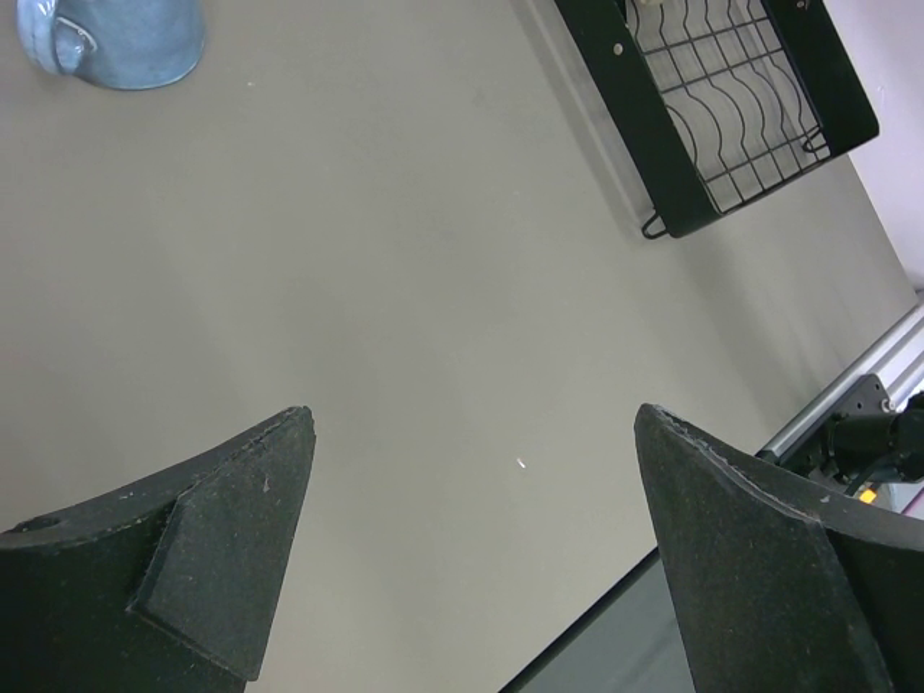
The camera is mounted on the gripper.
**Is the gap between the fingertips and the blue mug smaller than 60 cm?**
yep

